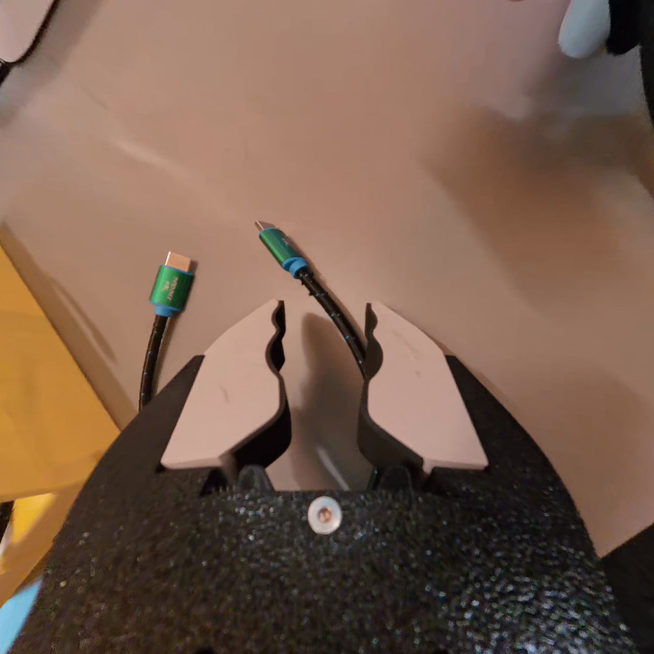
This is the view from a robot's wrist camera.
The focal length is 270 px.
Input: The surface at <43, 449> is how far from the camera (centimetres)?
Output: 14.8
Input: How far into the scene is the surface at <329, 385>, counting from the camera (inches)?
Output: 6.1
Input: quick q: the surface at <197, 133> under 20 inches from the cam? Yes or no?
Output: yes
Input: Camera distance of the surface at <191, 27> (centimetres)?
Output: 21.2
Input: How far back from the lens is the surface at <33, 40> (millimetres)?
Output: 267
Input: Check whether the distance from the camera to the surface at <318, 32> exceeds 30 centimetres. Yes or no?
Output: no
